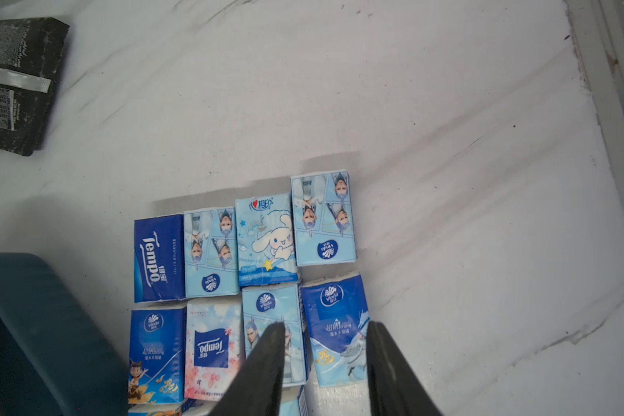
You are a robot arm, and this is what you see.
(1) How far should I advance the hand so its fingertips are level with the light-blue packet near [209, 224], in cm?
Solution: 12.6 cm.
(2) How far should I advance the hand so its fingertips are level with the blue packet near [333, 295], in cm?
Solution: 8.3 cm.
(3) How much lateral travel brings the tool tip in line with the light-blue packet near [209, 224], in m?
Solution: That's 0.106 m to the left.
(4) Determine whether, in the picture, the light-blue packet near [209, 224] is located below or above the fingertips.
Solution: The light-blue packet near [209, 224] appears above the fingertips in the picture.
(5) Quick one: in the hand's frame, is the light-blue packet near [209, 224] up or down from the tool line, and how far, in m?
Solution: Move 0.034 m down.
